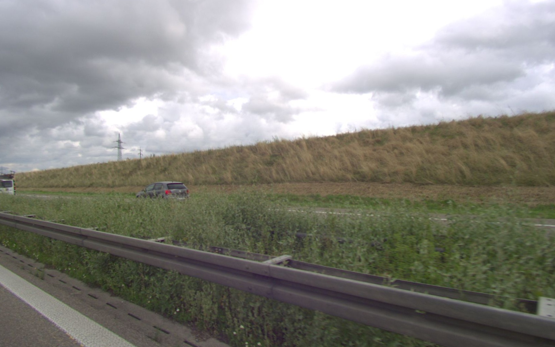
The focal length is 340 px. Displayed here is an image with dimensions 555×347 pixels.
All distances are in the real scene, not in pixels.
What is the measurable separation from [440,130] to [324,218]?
77.4ft

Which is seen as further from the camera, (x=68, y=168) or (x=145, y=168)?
(x=68, y=168)

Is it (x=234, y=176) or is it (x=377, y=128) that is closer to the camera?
(x=377, y=128)

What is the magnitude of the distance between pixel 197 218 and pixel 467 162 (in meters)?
19.3

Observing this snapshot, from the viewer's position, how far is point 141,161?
175 feet

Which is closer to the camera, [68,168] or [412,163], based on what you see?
[412,163]

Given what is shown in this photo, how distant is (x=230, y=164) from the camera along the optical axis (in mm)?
35753

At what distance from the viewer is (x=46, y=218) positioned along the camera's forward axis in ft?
26.3

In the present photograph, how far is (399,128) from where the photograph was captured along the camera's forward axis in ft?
90.5

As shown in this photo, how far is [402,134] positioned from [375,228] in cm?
2416

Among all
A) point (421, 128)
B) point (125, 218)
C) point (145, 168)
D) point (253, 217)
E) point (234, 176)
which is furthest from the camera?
point (145, 168)

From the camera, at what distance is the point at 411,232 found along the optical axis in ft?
12.9

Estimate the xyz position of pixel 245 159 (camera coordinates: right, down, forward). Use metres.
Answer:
(-3.29, -1.42, 35.40)

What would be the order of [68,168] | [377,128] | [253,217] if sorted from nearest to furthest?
[253,217] → [377,128] → [68,168]

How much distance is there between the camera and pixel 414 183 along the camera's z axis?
2156cm

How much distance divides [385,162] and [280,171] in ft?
30.1

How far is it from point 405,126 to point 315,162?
7.76 metres

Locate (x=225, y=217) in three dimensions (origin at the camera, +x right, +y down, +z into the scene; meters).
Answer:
(-0.89, 0.73, 5.86)

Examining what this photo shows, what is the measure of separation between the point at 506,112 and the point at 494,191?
8471mm

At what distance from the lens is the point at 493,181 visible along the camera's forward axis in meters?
19.0

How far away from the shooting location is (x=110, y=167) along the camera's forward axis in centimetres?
5729

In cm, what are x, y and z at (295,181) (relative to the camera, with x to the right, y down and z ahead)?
(142, 64, 2732)

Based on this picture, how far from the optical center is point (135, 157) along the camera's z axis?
55.2m
